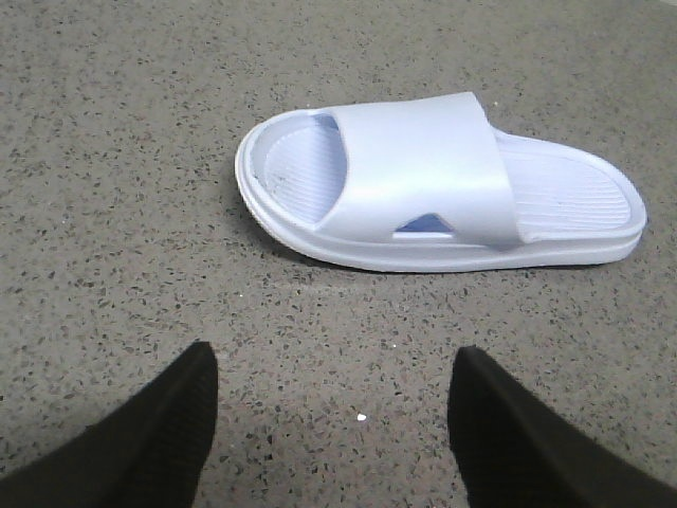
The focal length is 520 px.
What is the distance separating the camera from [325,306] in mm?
244

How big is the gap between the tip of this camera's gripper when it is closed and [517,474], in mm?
45

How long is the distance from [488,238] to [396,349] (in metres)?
0.070

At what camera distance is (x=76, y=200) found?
240 mm

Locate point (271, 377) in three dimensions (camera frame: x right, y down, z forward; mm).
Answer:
(-28, 60, 217)

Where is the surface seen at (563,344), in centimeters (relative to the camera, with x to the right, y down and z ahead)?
(11.5, 5.7, 26.9)

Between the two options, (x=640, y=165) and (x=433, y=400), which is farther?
(x=640, y=165)

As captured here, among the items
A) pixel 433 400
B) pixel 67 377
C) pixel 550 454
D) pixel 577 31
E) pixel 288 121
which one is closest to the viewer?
pixel 550 454

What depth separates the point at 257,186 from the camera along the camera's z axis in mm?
230

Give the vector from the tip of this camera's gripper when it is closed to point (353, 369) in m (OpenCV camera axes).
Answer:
(0.007, 0.027, 0.113)

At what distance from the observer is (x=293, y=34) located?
362 mm

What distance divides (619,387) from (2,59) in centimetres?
36.0

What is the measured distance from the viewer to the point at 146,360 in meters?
0.208

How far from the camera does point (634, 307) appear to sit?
29.9 centimetres

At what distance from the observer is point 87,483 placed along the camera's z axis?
6.3 cm

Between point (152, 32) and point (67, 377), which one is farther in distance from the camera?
point (152, 32)

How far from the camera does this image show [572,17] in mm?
502

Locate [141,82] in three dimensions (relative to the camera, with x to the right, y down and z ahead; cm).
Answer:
(-11.1, -8.5, 29.5)

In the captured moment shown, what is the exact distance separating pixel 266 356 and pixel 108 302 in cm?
6.9

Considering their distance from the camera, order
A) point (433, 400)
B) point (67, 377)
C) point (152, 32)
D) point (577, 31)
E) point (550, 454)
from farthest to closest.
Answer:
point (577, 31) > point (152, 32) > point (433, 400) > point (67, 377) > point (550, 454)

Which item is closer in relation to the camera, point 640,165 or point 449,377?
point 449,377

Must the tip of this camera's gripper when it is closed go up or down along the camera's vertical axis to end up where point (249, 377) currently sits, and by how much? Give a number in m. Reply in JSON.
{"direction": "down", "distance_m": 0.026}

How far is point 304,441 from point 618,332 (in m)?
0.184

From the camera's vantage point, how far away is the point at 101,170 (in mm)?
253

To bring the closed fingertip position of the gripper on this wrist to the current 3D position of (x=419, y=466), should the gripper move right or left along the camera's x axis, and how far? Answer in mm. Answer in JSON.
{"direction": "right", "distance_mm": 33}

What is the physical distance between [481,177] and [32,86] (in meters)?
0.232

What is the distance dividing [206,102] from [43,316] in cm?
14.8
